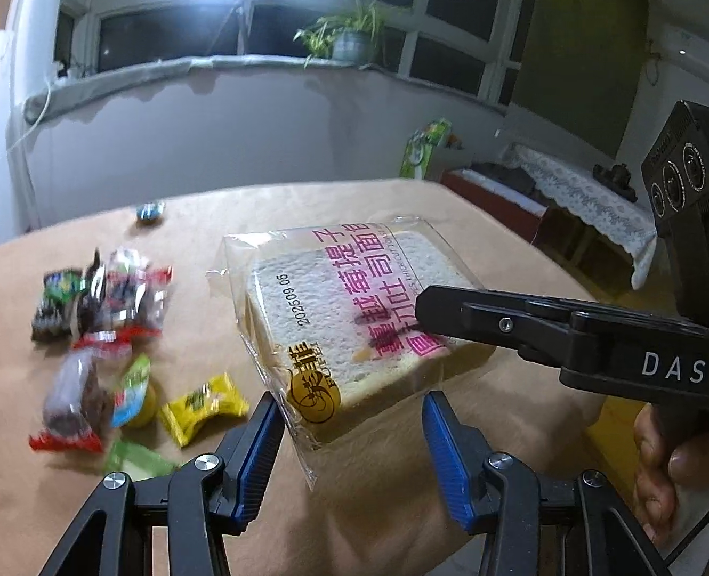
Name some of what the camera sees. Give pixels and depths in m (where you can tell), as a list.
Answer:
- table (307,519): 0.122 m
- yellow packet (203,407): 0.152 m
- dark red-ended packet (75,407)
- bread bag (355,322): 0.112 m

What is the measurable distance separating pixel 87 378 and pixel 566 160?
1.742m

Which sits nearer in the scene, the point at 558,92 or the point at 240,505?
the point at 240,505

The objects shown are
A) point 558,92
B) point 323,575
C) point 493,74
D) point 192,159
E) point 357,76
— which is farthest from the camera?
point 493,74

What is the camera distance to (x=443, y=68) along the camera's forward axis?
5.399 ft

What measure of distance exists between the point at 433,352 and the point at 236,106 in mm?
789

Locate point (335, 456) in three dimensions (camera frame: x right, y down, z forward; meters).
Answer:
(-0.010, 0.086, 0.152)

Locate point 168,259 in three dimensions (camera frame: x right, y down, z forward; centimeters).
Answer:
(-16.8, -2.8, 26.3)

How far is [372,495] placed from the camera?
0.137m

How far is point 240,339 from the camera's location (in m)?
0.205

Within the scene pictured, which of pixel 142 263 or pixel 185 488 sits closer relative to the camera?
pixel 185 488

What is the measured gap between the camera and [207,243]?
0.292 meters

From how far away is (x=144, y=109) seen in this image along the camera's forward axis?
1.817ft

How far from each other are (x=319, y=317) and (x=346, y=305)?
0.040 ft

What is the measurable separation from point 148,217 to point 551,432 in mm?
416

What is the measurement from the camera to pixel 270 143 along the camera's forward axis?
2.533ft

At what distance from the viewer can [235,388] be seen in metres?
0.174

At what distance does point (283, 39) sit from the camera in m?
0.647
